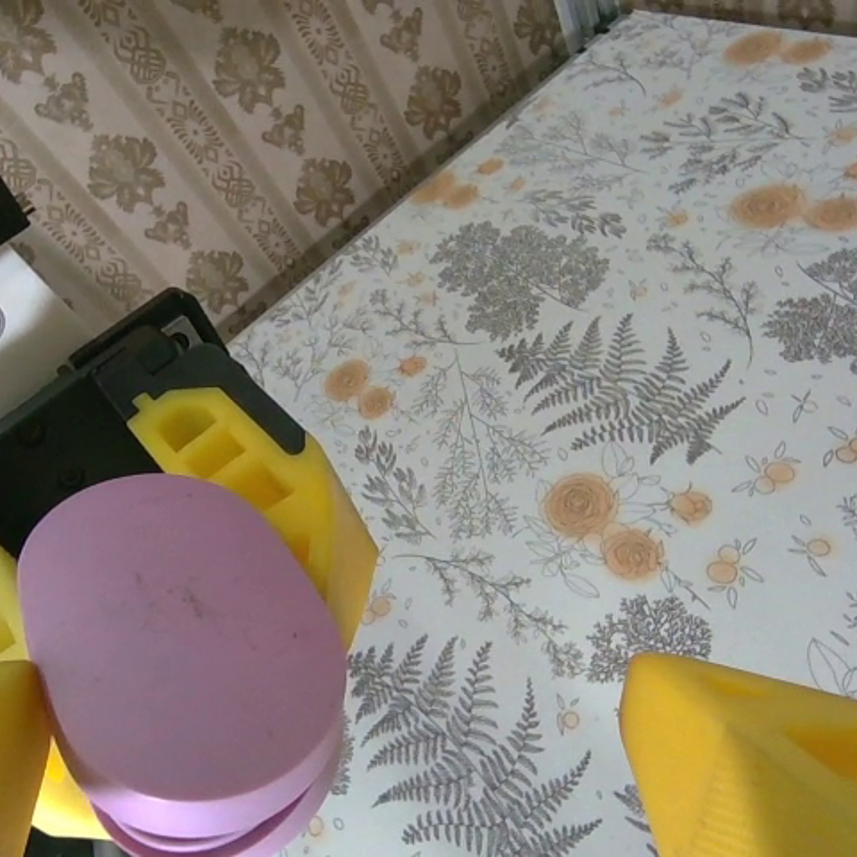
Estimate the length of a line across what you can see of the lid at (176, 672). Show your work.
True size ≈ 3.8 cm
Edges: (53, 714), (332, 619)
Size in the image = sqrt((332 - 53)^2 + (714 - 619)^2) = 295 px
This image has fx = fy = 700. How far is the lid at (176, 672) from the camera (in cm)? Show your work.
Distance = focal length * true size / size in the image = 700 * 3.8 / 295 = 9.0 cm
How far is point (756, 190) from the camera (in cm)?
45.7
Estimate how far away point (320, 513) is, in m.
0.124
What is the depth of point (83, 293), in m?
0.655
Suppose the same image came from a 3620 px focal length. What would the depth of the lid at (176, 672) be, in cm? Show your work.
Distance = focal length * true size / size in the image = 3620 * 3.8 / 295 = 46.6 cm
